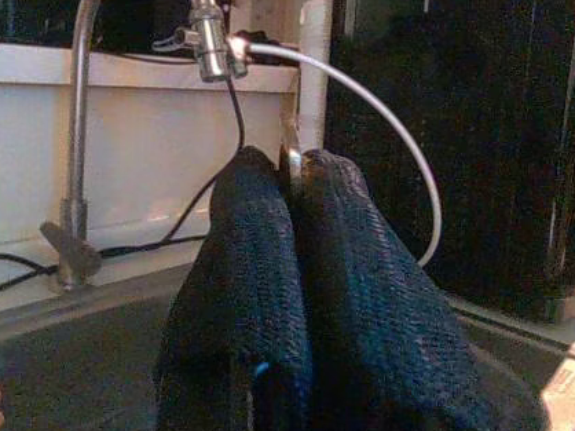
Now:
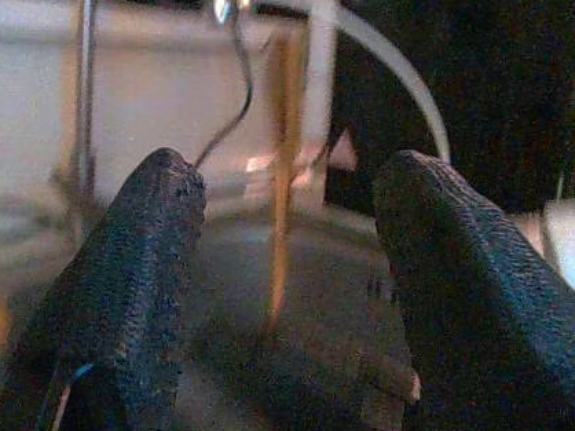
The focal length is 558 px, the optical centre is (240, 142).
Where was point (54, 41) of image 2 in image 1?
[46, 95]
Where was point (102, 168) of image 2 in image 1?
[94, 218]
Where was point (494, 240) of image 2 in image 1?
on the gripper
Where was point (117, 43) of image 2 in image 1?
[109, 95]
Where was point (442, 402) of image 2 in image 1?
on the gripper
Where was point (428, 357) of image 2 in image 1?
on the gripper
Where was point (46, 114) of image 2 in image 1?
[37, 164]
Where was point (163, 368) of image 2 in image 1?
on the gripper
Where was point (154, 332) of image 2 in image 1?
on the gripper
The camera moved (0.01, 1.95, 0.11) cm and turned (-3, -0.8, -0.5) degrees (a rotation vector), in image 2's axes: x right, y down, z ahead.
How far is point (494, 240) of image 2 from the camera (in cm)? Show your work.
Match in image 1: it moves with the camera, so can't triangulate
Estimated depth ≈ 7.0 cm
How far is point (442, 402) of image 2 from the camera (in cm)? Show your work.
Match in image 1: it moves with the camera, so can't triangulate
Estimated depth ≈ 7.2 cm
